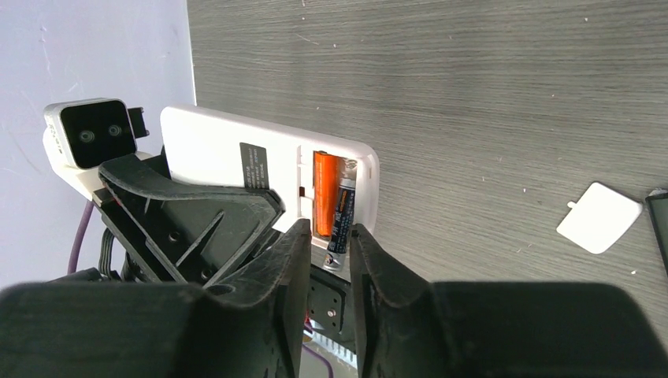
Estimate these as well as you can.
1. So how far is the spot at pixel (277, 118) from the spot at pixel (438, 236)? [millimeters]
The distance is about 255 mm.
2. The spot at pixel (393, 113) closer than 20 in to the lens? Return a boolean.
True
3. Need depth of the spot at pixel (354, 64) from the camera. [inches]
14.2 in or so.
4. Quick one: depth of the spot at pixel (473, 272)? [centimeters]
The depth is 33.4 cm.
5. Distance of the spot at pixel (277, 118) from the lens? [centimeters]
I'd estimate 45.5 cm.
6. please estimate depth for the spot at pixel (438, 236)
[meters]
Roughly 0.349 m.
